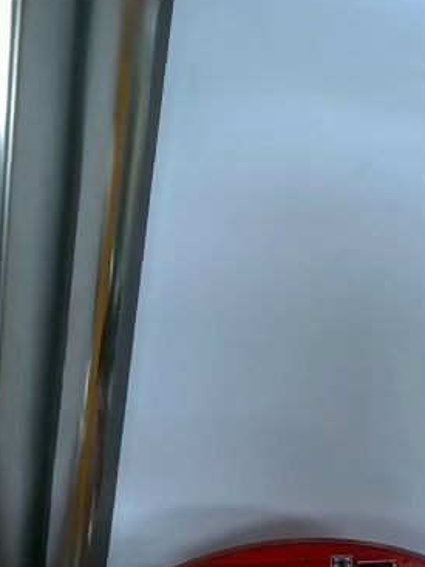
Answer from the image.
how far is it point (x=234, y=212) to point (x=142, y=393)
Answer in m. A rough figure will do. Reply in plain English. Straight line: 0.04 m.
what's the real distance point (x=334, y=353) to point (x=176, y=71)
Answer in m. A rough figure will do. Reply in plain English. Best guess: 0.06 m.
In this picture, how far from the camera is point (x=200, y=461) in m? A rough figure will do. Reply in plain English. It's about 0.11 m away.
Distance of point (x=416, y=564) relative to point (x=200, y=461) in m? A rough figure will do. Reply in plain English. Best guess: 0.05 m.
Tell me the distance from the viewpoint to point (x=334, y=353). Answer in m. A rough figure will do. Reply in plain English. Around 0.11 m.
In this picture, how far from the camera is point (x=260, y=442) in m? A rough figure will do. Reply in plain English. 0.11 m from the camera.
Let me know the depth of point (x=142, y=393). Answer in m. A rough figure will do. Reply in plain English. 0.11 m or so.
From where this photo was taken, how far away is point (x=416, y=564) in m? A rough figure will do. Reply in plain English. Its depth is about 0.12 m.
